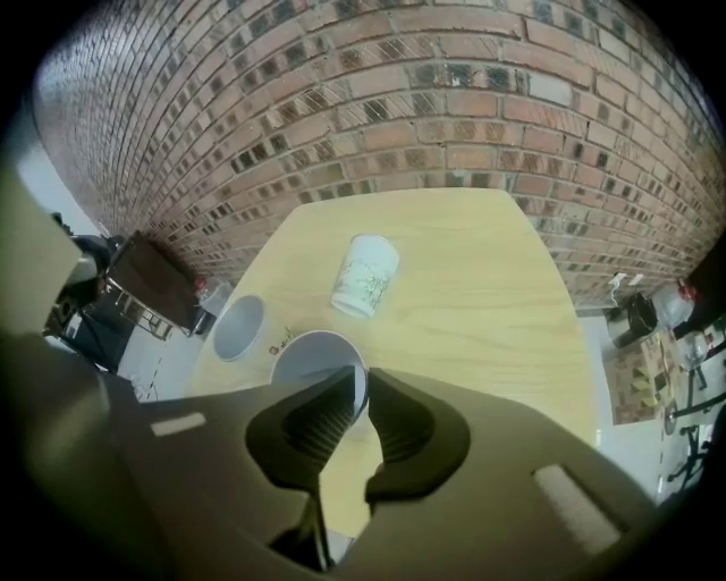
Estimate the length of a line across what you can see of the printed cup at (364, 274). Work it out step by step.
Actual span ≈ 5.7 cm
Opposite edges: (342, 266), (388, 284)
Apparent span = sqrt((388 - 342)^2 + (284 - 266)^2) = 49 px
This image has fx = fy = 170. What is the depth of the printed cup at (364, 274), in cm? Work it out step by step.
Distance from the camera = focal length * actual span / apparent span = 170 * 5.7 / 49 = 19.8 cm
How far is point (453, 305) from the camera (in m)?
0.20
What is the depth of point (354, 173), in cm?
40.0
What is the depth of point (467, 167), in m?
0.32
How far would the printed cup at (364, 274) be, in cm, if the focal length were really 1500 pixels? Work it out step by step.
Distance from the camera = focal length * actual span / apparent span = 1500 * 5.7 / 49 = 174.5 cm
